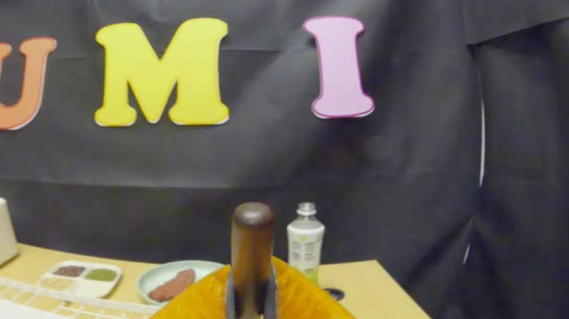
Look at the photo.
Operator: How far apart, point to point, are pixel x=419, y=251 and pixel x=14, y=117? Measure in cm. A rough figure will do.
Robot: About 125 cm
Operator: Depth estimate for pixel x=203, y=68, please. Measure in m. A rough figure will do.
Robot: About 0.80 m
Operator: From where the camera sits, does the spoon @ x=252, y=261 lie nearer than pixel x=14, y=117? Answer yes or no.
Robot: Yes
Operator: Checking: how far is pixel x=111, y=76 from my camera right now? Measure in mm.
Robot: About 762 mm
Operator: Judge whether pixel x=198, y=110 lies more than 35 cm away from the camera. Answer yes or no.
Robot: Yes
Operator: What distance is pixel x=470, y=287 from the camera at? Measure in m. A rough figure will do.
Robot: About 0.82 m
